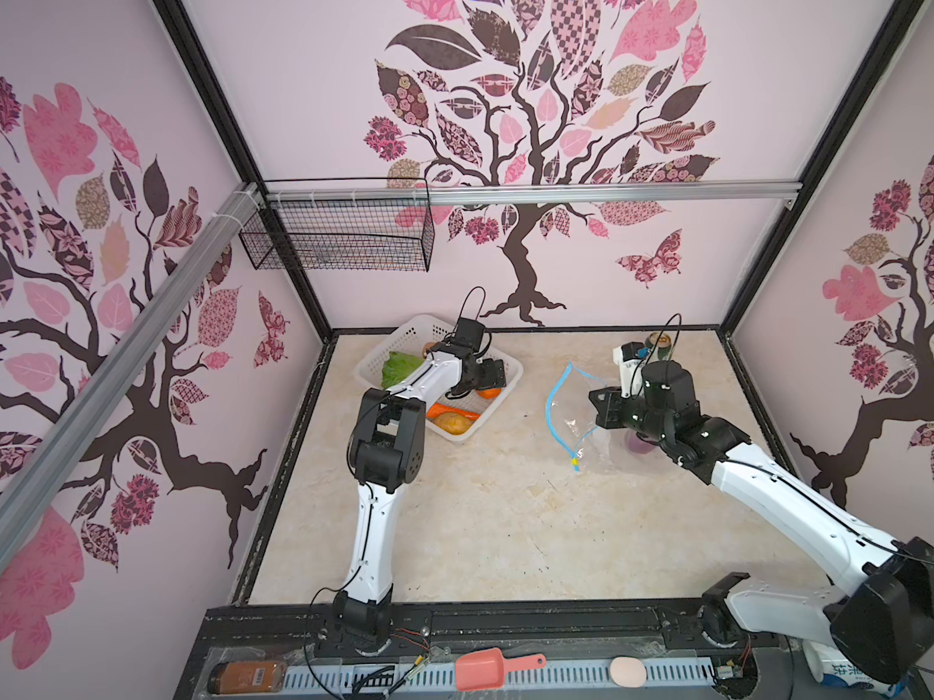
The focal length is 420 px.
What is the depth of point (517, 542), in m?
0.863
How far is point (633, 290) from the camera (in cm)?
118.8
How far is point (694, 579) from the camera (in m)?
0.815
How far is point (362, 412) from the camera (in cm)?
61.5
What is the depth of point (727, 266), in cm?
115.1
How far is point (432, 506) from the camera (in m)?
0.920
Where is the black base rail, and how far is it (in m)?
(551, 630), 0.773 m
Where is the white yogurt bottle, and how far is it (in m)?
(829, 666), 0.669 m
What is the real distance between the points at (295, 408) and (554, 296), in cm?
77.4
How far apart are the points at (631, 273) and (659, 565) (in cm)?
72.5
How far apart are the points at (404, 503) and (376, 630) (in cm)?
28.2
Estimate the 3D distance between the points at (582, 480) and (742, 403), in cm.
47.8
